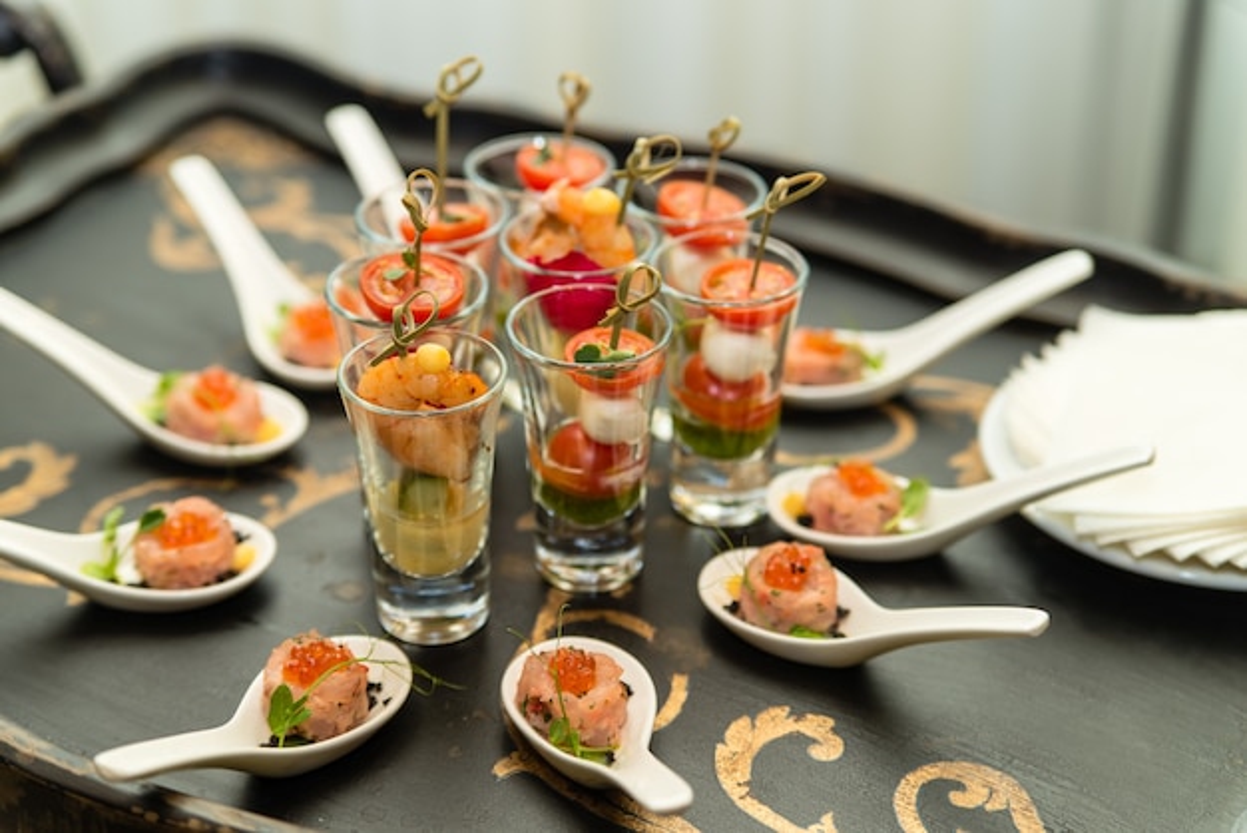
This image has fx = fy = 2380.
Say how far the cooked shrimp at pixel [427, 395] is from the spot at pixel [757, 495]. Tell me briefly.
My estimate is 5.8 inches.
Need depth of the glass verrine appetizer at pixel [427, 469] from the camera. Tell me briefly.
It's 27.4 inches away.
distance camera the white ceramic spoon at pixel [951, 503]
Tell me briefly.
30.5 inches, roughly.
Range to the cooked shrimp at pixel [427, 395]? Tell me briefly.
Approximately 27.0 inches.
Estimate depth: the tomato slice at pixel [588, 465]. Tell me briefly.
Around 28.7 inches.
From where this photo was taken, how far away is the microgreen sprig at pixel [299, 710]? Tell me briefly.
26.4 inches.
